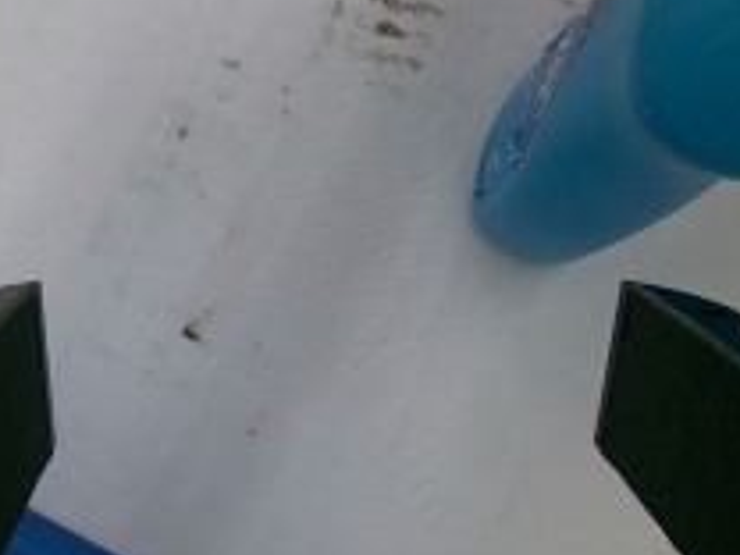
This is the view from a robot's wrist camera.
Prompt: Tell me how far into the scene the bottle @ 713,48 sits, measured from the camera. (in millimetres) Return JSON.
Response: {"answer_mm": 139}

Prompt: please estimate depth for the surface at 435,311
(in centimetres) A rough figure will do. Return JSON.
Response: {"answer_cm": 29}

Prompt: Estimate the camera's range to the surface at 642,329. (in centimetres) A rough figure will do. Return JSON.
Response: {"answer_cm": 11}

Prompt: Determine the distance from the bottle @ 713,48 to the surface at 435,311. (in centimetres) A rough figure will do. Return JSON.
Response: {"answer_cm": 16}

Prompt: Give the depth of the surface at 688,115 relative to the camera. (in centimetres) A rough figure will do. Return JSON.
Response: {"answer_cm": 15}

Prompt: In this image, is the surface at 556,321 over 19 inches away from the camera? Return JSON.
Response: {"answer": false}

